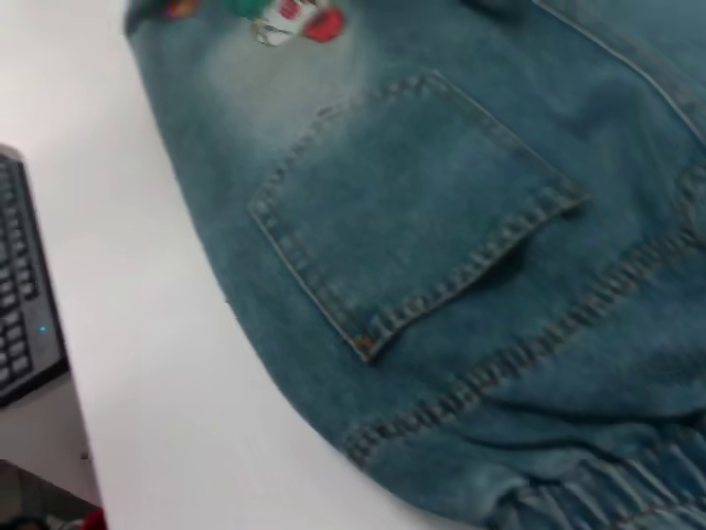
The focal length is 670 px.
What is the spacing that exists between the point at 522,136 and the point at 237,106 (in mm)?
171

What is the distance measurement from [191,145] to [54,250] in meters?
0.100

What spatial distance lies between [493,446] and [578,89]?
171 millimetres

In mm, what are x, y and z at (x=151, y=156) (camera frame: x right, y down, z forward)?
(-127, -68, 410)

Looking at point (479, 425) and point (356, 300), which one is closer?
point (479, 425)

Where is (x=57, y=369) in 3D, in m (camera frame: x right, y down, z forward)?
(-0.281, 0.095, 0.628)

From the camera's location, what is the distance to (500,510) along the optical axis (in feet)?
0.746

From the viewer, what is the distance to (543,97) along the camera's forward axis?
318 mm

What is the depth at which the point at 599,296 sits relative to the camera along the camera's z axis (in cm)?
25.8

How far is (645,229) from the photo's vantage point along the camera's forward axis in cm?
26.7

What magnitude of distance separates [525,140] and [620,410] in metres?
0.133

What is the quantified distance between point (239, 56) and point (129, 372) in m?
0.209

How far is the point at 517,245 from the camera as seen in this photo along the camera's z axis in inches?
11.09

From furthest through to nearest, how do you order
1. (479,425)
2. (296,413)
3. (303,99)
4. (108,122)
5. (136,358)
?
(108,122) → (303,99) → (136,358) → (296,413) → (479,425)

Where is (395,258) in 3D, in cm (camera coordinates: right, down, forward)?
(1.6, -0.4, 29.7)

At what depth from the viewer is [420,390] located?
260mm

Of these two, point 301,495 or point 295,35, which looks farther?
point 295,35

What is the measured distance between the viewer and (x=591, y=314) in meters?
0.255

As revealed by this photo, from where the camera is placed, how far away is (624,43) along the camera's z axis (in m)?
0.309

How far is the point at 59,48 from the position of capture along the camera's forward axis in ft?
1.695

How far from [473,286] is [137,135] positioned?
257mm

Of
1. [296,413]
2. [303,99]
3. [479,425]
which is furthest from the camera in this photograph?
[303,99]
